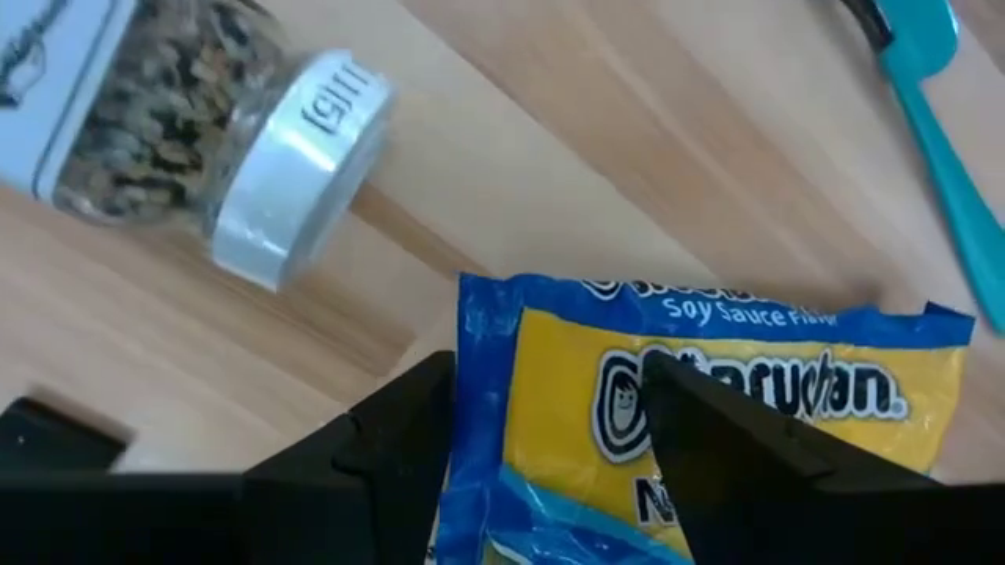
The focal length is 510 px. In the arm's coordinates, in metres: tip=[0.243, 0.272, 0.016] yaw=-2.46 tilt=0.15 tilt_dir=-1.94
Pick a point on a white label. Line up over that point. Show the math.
White label: at (51, 29)
Spot straight below the gripper: (551, 372)
Gap right in the picture ≈ -0.073 m
Gap up in the picture ≈ 0.063 m
Picture right, in the arm's axes = (cos(yaw), sin(yaw)) = (cos(-2.46), sin(-2.46)) = (-0.777, -0.630)
Picture up, in the arm's axes = (-sin(yaw), cos(yaw)) = (0.630, -0.777)
Move = gap right × picture right + gap up × picture up = -0.073 × (-0.777, -0.630) + 0.063 × (0.630, -0.777) = (0.096, -0.003) m
New position = tip + move = (0.243, 0.272) + (0.096, -0.003) = (0.339, 0.269) m
Distance to move = √(0.096² + (-0.003)²) = 0.096 m
Lined up already (within 0.02 m)? 0.096 ≥ 0.02, so no
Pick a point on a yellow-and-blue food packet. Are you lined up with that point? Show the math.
Yellow-and-blue food packet: at (553, 499)
Spot straight below the gripper: (551, 372)
Gap right in the picture ≈ -0.002 m
Gap up in the picture ≈ -0.022 m
Picture right, in the arm's axes = (cos(yaw), sin(yaw)) = (cos(-2.46), sin(-2.46)) = (-0.777, -0.630)
Picture up, in the arm's axes = (-sin(yaw), cos(yaw)) = (0.630, -0.777)
Move = gap right × picture right + gap up × picture up = -0.002 × (-0.777, -0.630) + (-0.022) × (0.630, -0.777) = (-0.012, 0.018) m
New position = tip + move = (0.243, 0.272) + (-0.012, 0.018) = (0.231, 0.290) m
Distance to move = √((-0.012)² + 0.018²) = 0.022 m
Lined up (within 0.02 m)? 0.022 ≥ 0.02, so no
